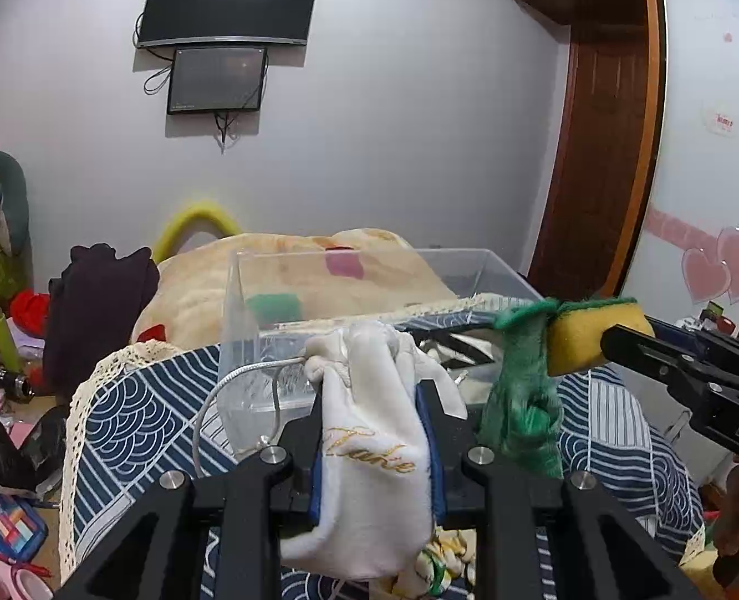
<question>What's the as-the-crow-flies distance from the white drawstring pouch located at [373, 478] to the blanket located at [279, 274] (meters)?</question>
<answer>Around 0.23 m</answer>
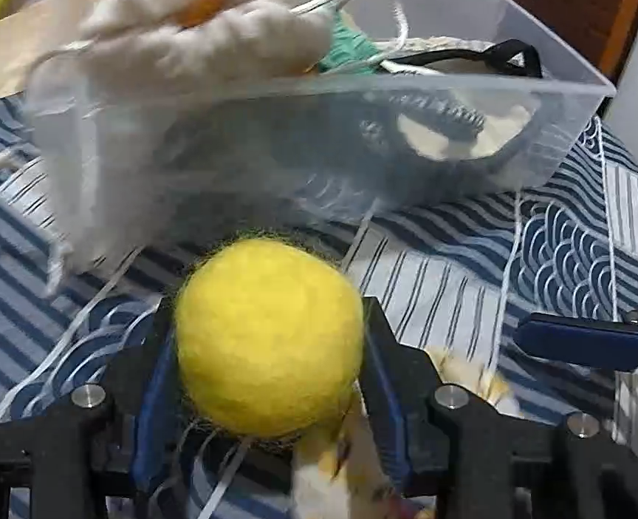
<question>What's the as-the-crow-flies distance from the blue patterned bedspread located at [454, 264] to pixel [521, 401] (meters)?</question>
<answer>Around 0.07 m</answer>
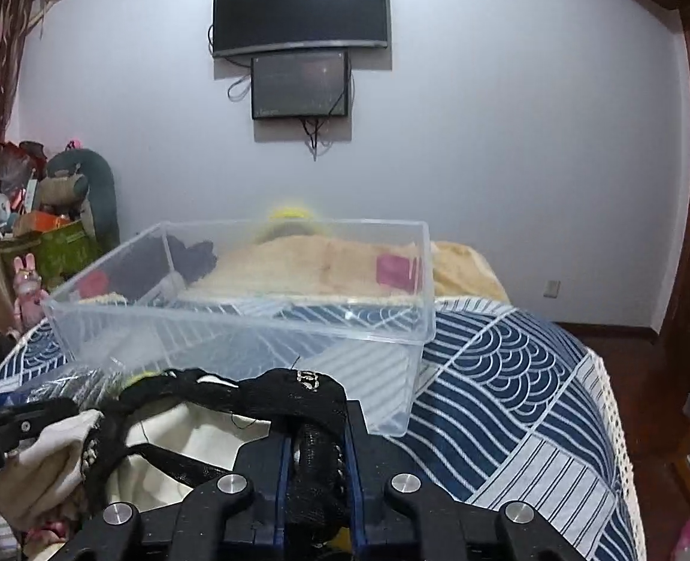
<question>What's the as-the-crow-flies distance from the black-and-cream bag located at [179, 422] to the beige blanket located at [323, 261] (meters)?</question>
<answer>Around 0.21 m</answer>
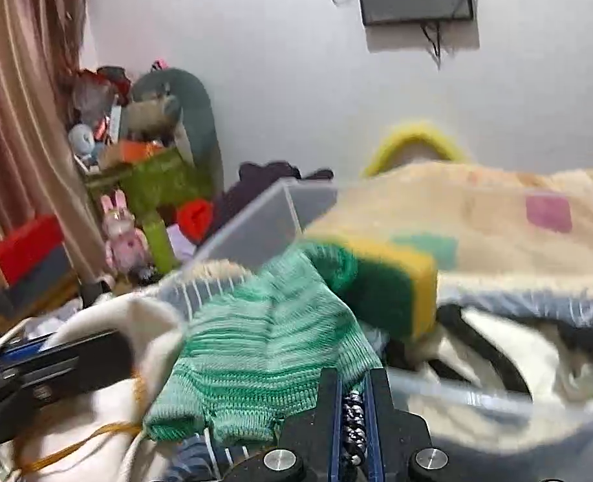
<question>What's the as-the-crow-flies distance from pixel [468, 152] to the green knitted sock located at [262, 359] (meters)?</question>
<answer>Around 1.47 m</answer>
